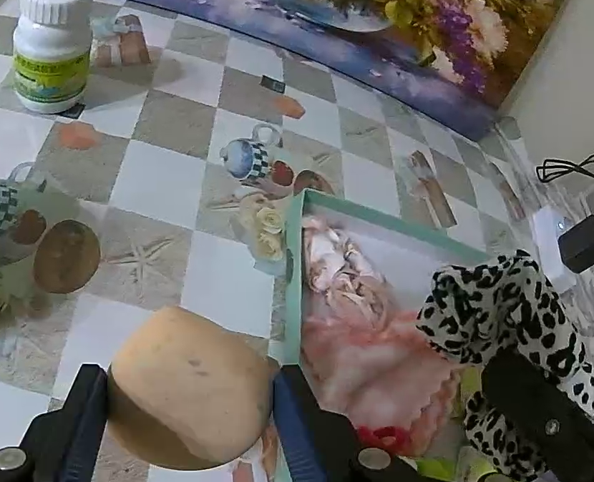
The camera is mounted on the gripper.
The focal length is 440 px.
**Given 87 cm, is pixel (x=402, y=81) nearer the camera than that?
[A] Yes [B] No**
A

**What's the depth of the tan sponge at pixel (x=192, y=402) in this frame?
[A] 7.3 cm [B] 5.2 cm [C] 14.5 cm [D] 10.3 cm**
D

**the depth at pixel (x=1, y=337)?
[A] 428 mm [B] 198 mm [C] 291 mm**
B

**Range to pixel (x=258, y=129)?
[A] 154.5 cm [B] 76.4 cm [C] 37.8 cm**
C

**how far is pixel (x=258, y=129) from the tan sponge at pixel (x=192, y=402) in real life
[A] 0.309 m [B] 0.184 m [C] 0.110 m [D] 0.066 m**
A

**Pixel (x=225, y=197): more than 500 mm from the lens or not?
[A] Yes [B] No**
B

